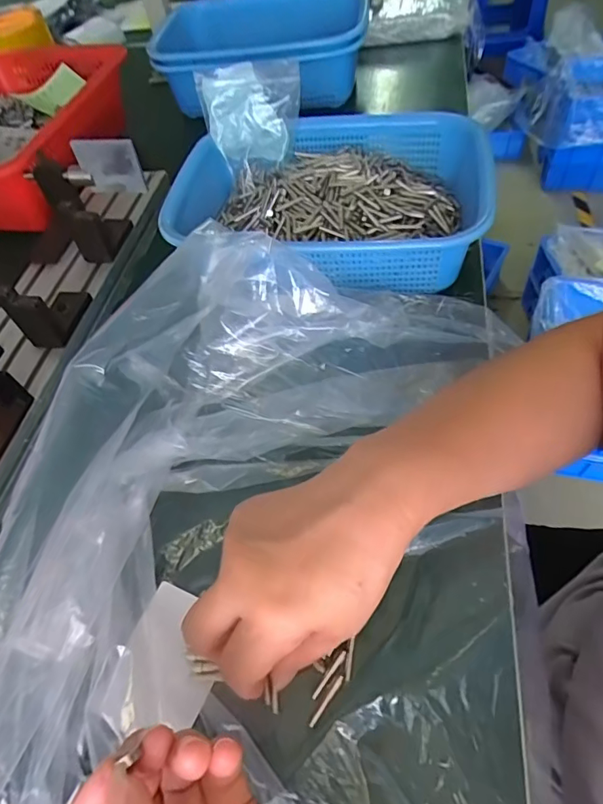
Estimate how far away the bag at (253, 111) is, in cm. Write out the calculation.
Opposite edges: (237, 63), (237, 175)
True size ≈ 11.2 cm
Size in pixels = 175 - 63 = 112 px
Focal length ≈ 490 px
Distance = focal length * true size / size in pixels = 490 * 11.2 / 112 = 49.0 cm
